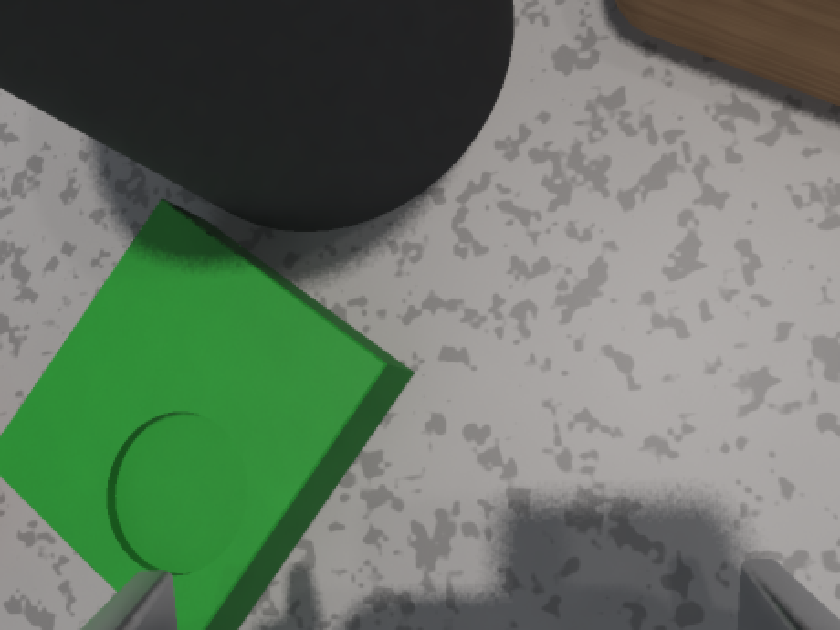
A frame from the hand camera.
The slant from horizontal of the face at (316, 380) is 0°.
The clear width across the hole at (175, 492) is 0.037 m.
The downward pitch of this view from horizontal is 70°.
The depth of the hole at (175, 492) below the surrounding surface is 0.003 m.
